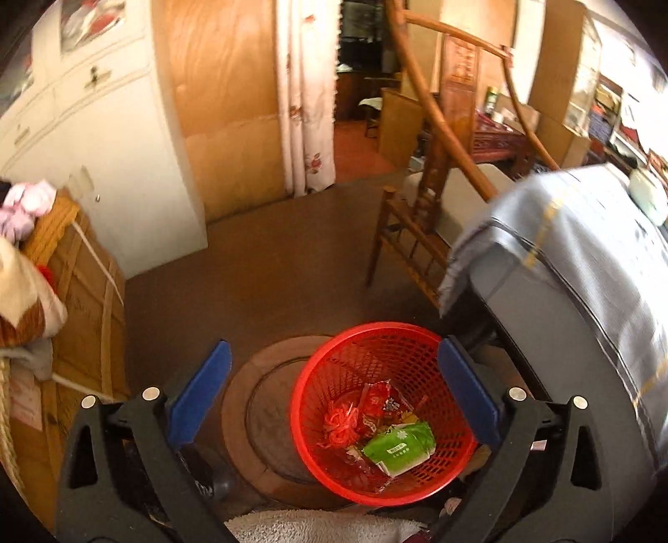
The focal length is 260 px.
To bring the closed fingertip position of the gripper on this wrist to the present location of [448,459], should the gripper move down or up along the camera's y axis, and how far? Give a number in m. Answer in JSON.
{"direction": "down", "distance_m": 0.178}

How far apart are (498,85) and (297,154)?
6.752 feet

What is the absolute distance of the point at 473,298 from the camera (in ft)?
0.791

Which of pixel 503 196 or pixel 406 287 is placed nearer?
pixel 503 196

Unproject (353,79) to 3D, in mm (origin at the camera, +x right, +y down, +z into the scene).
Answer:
(214, -2167, 2396)

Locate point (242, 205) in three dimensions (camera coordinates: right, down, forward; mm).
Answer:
(-560, -373, 1457)

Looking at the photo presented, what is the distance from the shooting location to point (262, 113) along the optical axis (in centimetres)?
113.1

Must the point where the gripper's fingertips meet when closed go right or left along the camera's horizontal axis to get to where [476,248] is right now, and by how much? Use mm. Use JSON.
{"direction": "right", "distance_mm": 117}

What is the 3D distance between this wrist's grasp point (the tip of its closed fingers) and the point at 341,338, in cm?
15.0

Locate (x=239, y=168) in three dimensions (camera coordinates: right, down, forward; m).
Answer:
(-0.534, -0.546, 1.290)

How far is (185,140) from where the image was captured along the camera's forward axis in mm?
1019

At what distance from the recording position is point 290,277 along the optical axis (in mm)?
1033

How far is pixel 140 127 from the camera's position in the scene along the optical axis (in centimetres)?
59.0

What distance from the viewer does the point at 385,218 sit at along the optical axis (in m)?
0.739

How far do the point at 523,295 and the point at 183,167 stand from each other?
3.732 ft

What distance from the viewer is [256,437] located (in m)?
0.335

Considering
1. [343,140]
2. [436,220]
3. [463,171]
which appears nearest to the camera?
[463,171]

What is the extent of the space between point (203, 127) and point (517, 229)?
1.357m

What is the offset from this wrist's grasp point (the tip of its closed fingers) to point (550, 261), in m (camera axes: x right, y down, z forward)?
(0.153, -0.038, 0.004)

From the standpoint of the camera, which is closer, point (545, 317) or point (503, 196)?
point (545, 317)

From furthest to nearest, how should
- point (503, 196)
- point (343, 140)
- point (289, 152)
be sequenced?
point (343, 140) > point (289, 152) > point (503, 196)

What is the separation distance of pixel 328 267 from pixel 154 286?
805 mm

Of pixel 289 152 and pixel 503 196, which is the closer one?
pixel 503 196

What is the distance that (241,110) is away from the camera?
1065mm

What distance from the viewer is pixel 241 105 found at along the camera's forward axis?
104.5cm

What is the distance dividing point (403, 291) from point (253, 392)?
74.2 centimetres

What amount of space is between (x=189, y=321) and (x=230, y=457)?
688 mm
